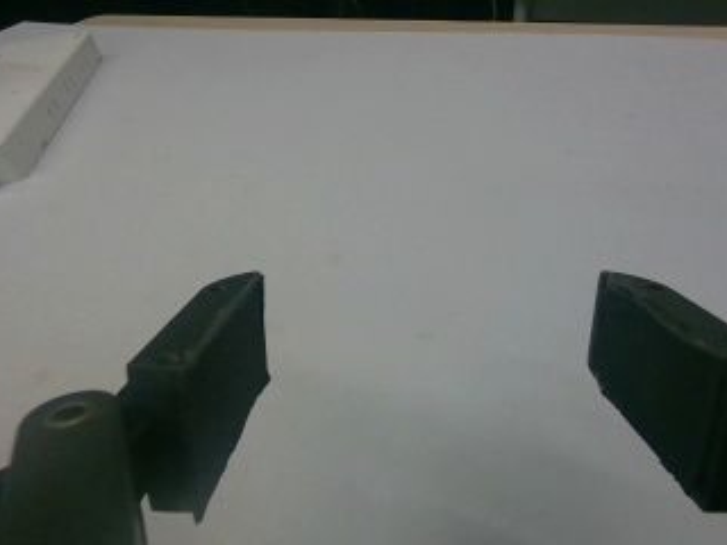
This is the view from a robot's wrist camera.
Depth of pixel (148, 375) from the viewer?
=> 0.067 m
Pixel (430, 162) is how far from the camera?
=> 0.262 m
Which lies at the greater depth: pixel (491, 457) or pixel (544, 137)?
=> pixel (544, 137)
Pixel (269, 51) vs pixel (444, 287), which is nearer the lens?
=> pixel (444, 287)
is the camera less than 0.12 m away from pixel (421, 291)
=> nope
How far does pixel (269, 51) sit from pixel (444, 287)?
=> 0.333 m
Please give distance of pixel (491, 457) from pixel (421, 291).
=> 0.071 m
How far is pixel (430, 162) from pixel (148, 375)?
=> 0.218 m
